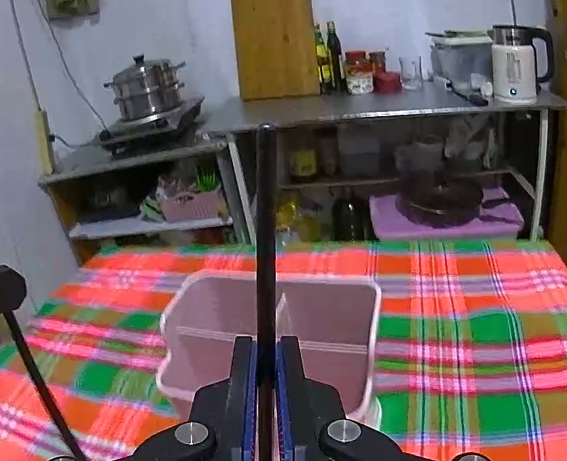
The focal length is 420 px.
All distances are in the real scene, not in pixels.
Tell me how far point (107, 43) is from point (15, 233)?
905mm

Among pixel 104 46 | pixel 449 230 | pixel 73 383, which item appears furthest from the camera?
pixel 104 46

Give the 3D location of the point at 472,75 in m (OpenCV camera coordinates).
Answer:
(0.655, -0.536, 1.271)

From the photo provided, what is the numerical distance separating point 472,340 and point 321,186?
125.3 centimetres

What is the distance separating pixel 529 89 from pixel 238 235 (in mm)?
1065

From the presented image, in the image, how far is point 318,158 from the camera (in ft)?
5.262

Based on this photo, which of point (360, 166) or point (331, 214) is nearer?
point (360, 166)

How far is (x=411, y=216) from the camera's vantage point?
1.401 m

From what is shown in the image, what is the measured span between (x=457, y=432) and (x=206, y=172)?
120.2 centimetres

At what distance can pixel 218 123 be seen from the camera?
1.336m

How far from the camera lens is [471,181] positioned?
139.9 cm

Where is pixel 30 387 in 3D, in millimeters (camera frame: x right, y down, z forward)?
(-305, 189, 413)

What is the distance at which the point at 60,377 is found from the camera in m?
0.424

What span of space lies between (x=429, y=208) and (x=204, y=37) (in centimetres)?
108.8

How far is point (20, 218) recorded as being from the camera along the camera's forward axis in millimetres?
1278

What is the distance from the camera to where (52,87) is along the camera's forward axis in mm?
1399

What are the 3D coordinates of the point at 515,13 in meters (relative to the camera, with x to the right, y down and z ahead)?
(0.936, -0.870, 1.318)

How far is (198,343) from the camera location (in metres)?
0.294

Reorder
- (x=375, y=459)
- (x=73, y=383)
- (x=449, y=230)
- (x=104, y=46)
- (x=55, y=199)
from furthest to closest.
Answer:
(x=104, y=46) > (x=55, y=199) > (x=449, y=230) > (x=73, y=383) > (x=375, y=459)

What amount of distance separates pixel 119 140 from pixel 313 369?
4.078ft

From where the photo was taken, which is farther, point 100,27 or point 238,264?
point 100,27

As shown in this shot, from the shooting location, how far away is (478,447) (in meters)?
0.283

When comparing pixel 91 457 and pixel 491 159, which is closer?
pixel 91 457
